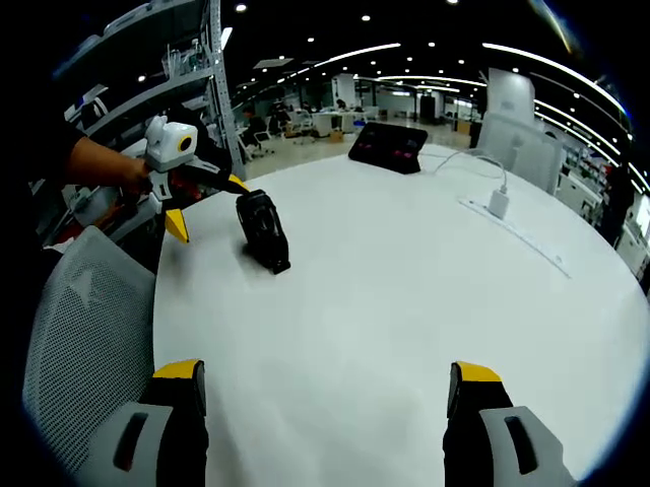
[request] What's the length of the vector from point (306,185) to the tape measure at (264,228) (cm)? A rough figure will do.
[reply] about 26 cm
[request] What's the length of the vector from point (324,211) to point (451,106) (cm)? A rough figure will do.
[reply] about 603 cm
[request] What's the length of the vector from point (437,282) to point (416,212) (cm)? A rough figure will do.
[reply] about 15 cm
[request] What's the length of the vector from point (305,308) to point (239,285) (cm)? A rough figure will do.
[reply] about 10 cm
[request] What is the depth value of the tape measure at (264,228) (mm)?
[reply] about 254 mm
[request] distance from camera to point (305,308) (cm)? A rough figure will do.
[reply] about 22 cm
